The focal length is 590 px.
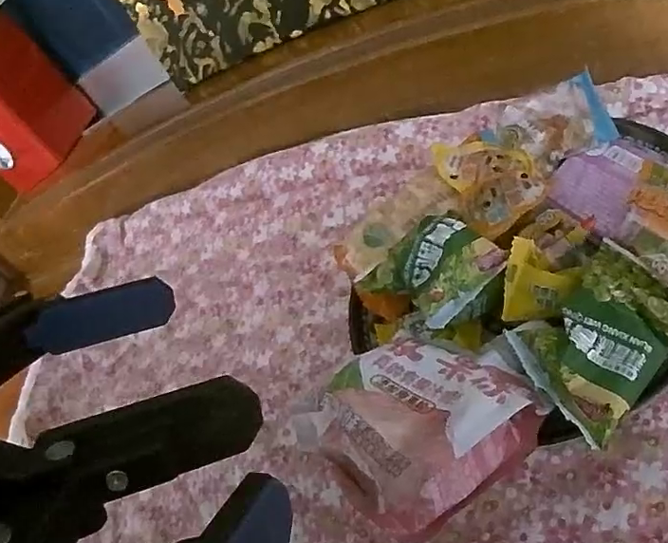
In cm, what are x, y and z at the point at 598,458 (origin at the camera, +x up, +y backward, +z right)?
(-6.5, -17.9, 8.9)

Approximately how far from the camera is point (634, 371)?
0.544 feet

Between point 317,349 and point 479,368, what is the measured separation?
0.124 m

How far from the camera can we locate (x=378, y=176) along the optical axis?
0.349m

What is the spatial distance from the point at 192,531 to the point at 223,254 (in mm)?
192

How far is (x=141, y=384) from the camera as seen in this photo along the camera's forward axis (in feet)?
1.232

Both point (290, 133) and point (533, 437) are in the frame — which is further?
point (290, 133)

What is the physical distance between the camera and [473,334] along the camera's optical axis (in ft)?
0.694

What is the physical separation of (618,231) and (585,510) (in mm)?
114

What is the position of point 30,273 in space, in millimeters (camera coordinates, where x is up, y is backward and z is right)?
(5, -739, -431)

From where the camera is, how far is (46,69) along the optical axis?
1.956 feet

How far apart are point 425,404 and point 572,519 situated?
65mm

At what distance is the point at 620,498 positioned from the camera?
0.166 meters

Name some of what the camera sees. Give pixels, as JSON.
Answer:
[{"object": "red box", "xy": [10, 108]}]

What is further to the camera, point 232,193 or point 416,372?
point 232,193

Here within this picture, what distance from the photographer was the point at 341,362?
0.929ft

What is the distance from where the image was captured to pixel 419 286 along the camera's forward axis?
0.223m

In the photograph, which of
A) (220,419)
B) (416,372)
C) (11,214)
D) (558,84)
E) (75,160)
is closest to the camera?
(220,419)
